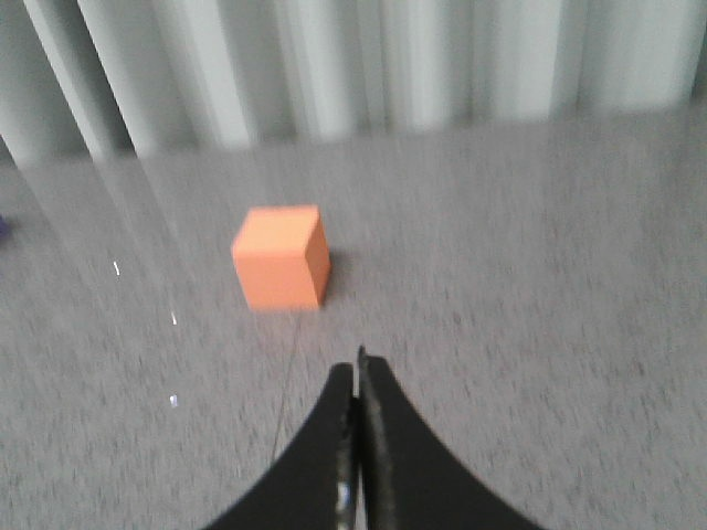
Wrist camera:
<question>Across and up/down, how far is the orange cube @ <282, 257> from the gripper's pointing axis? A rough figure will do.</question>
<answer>Left by 2 inches, then down by 3 inches.</answer>
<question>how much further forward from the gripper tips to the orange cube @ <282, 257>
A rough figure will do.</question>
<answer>11 inches.</answer>
